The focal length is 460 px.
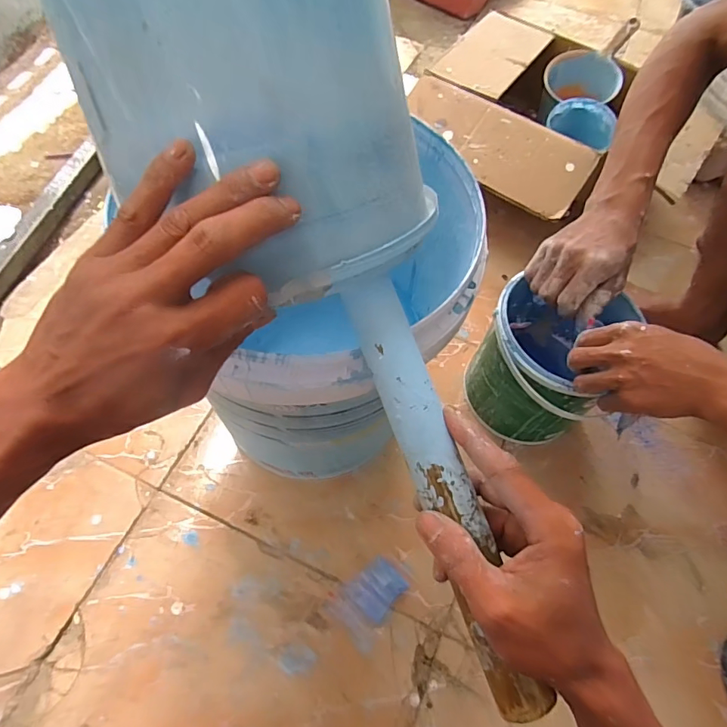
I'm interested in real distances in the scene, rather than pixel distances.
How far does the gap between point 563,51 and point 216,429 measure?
37.72 inches

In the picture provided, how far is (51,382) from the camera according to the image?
0.689 feet

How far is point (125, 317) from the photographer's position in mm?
197

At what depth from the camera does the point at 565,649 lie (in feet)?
0.79

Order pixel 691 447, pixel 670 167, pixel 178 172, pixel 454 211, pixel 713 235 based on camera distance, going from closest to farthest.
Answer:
pixel 178 172 → pixel 454 211 → pixel 713 235 → pixel 691 447 → pixel 670 167

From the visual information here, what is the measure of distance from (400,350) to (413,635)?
1.416ft

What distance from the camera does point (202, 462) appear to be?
0.63 meters

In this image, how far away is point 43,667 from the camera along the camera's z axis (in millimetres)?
515

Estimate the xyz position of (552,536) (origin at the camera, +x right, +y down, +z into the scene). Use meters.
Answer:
(0.100, 0.092, 0.247)

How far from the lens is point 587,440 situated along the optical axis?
0.68 m

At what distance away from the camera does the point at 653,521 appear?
638mm

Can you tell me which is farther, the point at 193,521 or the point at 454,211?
the point at 193,521

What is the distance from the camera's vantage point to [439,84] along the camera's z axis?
2.692 ft

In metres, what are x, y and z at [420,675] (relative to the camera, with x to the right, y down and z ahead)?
(0.066, 0.361, 0.537)

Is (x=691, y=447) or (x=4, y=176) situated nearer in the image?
(x=691, y=447)

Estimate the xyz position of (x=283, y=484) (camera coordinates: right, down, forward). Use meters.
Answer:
(-0.103, 0.156, 0.602)

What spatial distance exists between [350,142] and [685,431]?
27.70 inches

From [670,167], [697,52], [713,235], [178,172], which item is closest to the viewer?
[178,172]

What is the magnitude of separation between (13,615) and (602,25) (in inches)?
68.73

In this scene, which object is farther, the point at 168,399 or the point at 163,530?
the point at 163,530

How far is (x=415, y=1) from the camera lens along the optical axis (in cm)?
127.2

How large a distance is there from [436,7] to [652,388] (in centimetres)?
129.1

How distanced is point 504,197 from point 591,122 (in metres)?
0.27
